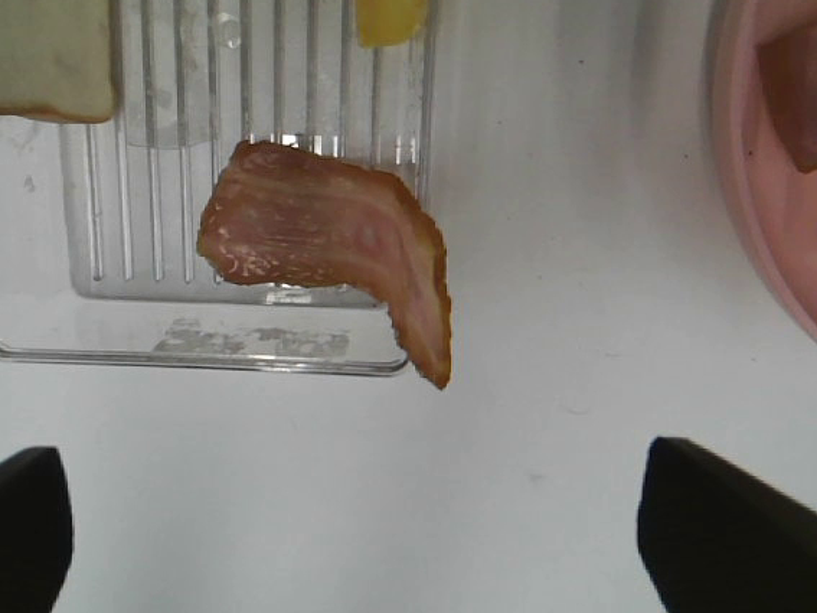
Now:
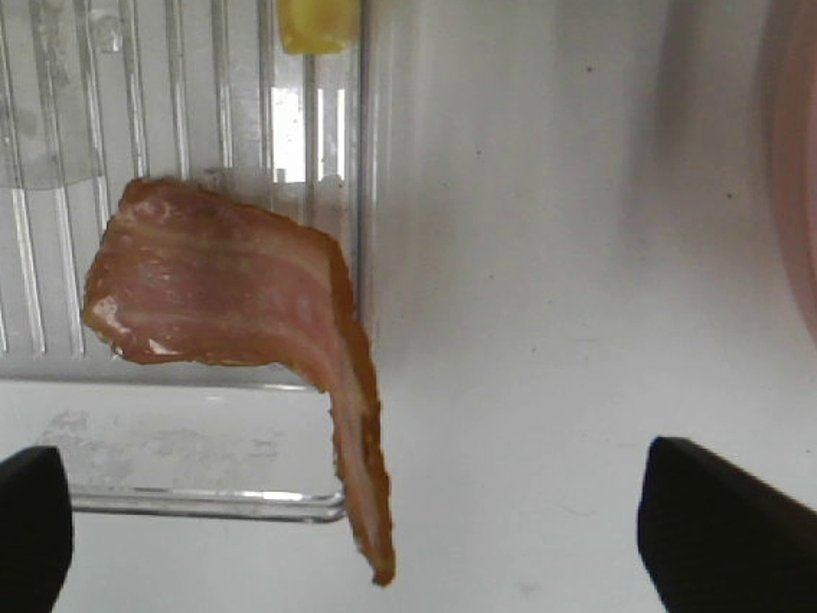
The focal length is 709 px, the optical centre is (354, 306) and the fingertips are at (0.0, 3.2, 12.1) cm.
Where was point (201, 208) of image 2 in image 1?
[292, 162]
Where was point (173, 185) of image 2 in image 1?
[272, 144]
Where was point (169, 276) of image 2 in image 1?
[265, 215]
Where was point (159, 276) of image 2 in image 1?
[257, 215]
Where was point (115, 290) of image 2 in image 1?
[223, 226]
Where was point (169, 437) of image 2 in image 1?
[265, 332]
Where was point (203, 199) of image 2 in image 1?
[295, 155]
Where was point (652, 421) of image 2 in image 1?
[633, 336]
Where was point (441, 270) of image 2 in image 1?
[471, 213]
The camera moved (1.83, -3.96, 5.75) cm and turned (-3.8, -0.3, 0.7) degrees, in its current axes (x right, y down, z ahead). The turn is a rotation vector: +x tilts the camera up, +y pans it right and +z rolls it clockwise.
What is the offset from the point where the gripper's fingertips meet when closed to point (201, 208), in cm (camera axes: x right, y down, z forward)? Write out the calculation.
In image 1: (292, 162)
Lens distortion: small
Corrected for the turn = (292, 162) rotated by (3.8, 0.3, -0.7) degrees = (293, 113)
Shift in y = 113 − 208 = -95 px
Pixels from centre = 113 − 306 = -193 px
Depth = (focal length × move down − pixels from centre × move ahead) / shift = (709 × (-3.96) − (-193) × 5.75) / (-95) = (-2807.64 − (-1109.75)) / (-95) = -1697.89 / (-95) = 17.9 cm
Right of the camera = (x − centre x) × depth / focal length = (201 − 354) × 17.9 / 709 = -3.9 cm
Down from the camera = (y − centre y) × depth / focal length = (208 − 306) × 17.9 / 709 = -2.5 cm
Offset = (right, down, depth) − fingertips = (-3.9, -2.5, 17.9) − (0.0, 3.2, 12.1) = (-3.9, -5.7, 5.8) cm
Between the fingers? no
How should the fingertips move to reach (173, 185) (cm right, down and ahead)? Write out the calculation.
In image 1: (272, 144)
Lens distortion: small
Corrected for the turn = (272, 144) rotated by (3.8, 0.3, -0.7) degrees = (272, 95)
Shift in x = 272 − 173 = 99 px
Pixels from centre = 272 − 354 = -82 px
Depth = (focal length × move right − pixels from centre × move ahead) / shift = (709 × 1.83 − (-82) × 5.75) / 99 = (1297.47 − (-471.5)) / 99 = 1768.97 / 99 = 17.9 cm
Right of the camera = (x − centre x) × depth / focal length = (173 − 354) × 17.9 / 709 = -4.6 cm
Down from the camera = (y − centre y) × depth / focal length = (185 − 306) × 17.9 / 709 = -3.1 cm
Offset = (right, down, depth) − fingertips = (-4.6, -3.1, 17.9) − (0.0, 3.2, 12.1) = (-4.6, -6.3, 5.8) cm
Between the fingers? no
